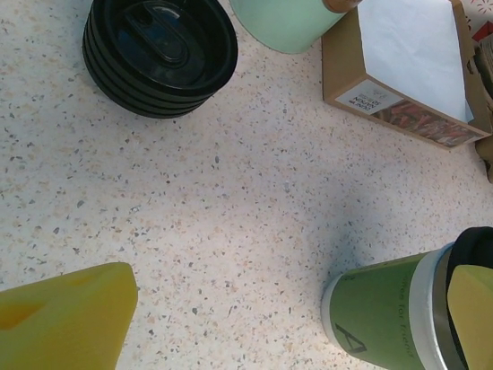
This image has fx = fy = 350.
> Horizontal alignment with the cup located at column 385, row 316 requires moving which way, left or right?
Right.
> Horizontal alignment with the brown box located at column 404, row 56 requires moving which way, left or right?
Right.
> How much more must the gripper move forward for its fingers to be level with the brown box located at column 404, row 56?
About 35.5 centimeters.
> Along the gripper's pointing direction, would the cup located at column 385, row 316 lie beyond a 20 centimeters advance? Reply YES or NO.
NO.
